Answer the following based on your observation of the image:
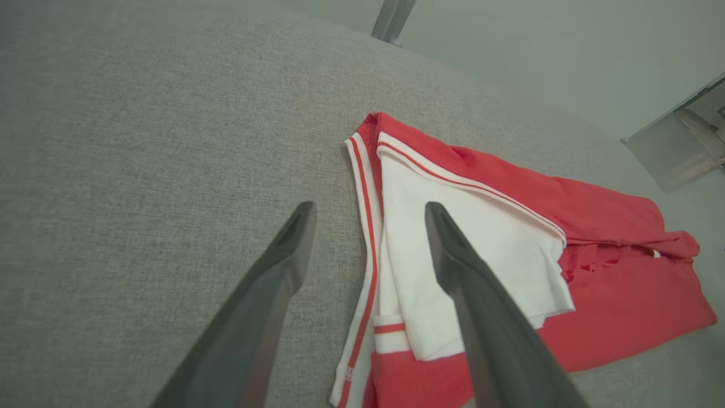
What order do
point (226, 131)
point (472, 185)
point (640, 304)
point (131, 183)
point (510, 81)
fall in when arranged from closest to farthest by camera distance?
point (131, 183)
point (226, 131)
point (472, 185)
point (640, 304)
point (510, 81)

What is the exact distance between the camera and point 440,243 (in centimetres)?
8.9

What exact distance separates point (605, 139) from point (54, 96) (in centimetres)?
70.4

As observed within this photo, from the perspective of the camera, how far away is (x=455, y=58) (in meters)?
0.705

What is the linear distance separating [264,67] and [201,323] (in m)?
0.192

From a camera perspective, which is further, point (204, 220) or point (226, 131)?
point (226, 131)

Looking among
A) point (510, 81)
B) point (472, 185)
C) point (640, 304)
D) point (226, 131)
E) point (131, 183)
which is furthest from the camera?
point (510, 81)

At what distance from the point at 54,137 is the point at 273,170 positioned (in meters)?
0.115

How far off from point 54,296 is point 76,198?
1.83 inches

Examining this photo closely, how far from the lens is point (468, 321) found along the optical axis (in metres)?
0.070

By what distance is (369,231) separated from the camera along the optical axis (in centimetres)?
16.9

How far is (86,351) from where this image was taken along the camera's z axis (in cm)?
10.6

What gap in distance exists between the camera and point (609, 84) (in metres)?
0.790

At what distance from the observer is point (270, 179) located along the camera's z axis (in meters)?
0.171

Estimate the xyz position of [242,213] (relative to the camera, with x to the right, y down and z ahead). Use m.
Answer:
(-0.067, 0.011, 0.154)

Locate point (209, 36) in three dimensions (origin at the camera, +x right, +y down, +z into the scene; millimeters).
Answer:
(-125, -130, 222)

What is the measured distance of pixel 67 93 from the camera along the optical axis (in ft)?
0.502

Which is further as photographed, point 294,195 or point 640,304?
point 640,304

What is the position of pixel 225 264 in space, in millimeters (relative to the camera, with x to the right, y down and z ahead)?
(-69, 36, 139)

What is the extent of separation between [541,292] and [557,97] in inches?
34.89

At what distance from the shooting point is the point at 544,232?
199mm

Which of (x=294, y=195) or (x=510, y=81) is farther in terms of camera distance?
(x=510, y=81)

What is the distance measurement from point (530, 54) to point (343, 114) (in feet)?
2.365
